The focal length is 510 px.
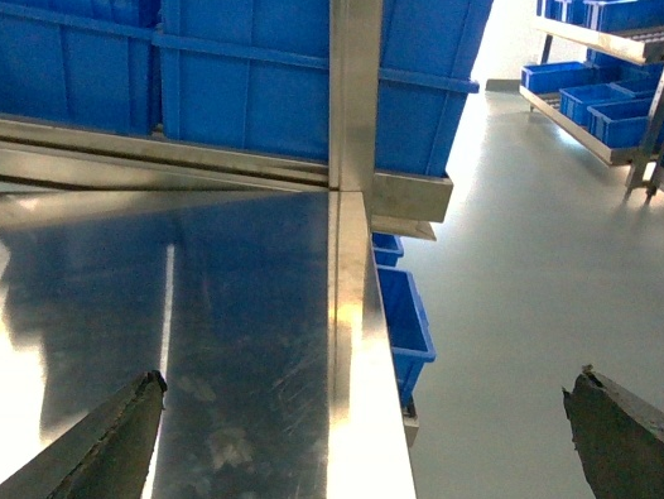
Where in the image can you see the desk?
(246, 287)

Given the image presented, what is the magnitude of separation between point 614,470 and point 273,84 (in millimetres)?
738

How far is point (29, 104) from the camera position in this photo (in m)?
0.817

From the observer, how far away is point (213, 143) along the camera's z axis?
80.0 cm

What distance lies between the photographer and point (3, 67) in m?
0.789

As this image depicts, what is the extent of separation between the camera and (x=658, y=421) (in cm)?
8.0

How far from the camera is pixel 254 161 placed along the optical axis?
0.777 metres

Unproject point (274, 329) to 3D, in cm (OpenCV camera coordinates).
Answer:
(-5.3, 7.3, 45.9)

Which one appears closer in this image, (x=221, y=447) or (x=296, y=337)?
(x=221, y=447)

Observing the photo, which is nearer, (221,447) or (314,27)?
(221,447)

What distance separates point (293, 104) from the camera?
0.770 m

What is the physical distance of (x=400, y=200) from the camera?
817 millimetres

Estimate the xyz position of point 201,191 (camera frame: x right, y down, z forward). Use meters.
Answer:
(-0.196, -0.086, 0.759)

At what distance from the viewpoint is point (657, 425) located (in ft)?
0.259

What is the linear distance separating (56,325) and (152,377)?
0.409 meters

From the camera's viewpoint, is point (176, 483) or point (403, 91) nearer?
point (176, 483)

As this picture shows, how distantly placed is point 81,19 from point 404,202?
1.825ft

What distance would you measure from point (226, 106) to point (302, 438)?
1.857 feet
